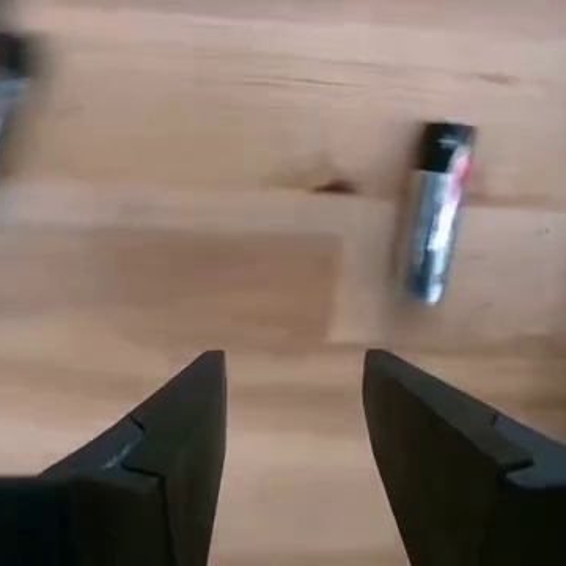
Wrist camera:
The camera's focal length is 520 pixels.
How far does the hand have to reach forward to get level with the single battery located at (436, 235)? Answer in metres. Tell me briefly.

Estimated 0.048 m.

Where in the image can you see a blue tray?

I can't find the blue tray in this picture.

